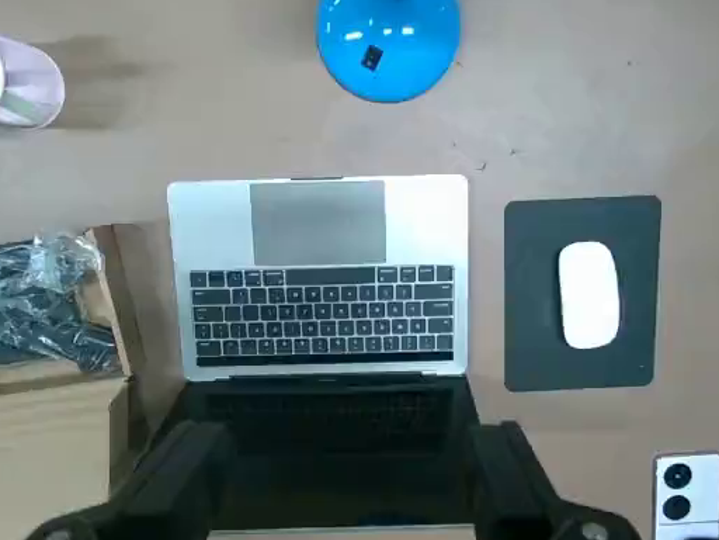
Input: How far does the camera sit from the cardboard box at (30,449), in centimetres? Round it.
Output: about 57 cm
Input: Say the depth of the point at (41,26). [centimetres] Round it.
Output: about 54 cm
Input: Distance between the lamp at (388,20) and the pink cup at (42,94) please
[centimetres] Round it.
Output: about 33 cm
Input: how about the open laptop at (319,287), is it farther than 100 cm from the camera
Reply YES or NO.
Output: NO
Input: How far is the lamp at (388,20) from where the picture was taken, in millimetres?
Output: about 518 mm
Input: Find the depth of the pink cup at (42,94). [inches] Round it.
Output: about 20 in
